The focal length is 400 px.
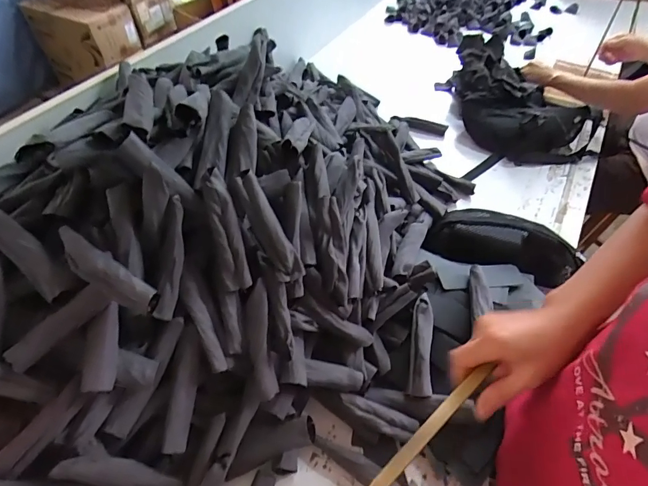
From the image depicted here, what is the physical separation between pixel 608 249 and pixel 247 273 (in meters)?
0.405

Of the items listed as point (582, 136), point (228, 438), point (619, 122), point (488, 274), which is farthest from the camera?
point (619, 122)

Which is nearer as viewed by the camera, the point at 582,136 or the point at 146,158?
the point at 146,158

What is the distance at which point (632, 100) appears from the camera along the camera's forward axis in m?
0.970

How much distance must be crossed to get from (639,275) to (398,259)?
0.332 m

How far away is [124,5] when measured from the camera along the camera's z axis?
87.59 inches

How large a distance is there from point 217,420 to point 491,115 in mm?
929

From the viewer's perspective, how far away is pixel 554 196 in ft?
2.946

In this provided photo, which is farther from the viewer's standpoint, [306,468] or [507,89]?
[507,89]

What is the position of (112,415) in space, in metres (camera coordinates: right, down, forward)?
(-0.249, 0.204, 0.468)

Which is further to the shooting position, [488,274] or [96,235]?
[488,274]

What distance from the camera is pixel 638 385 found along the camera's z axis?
25.6cm

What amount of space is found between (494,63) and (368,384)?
92.3 centimetres

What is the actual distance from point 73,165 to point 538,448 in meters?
0.566

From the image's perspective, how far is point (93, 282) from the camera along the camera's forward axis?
41.4 cm

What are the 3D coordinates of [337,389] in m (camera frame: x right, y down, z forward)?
(0.019, 0.203, 0.550)

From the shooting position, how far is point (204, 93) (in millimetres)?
537

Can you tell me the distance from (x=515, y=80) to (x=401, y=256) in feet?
2.424

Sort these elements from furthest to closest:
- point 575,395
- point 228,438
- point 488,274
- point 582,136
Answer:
point 582,136 > point 488,274 > point 228,438 > point 575,395

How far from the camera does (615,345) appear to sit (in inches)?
11.57

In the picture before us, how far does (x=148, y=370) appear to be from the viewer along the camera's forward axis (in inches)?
18.00

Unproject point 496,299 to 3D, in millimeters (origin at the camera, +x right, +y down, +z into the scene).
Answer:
(284, 93, 653)

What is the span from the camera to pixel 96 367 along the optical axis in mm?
423
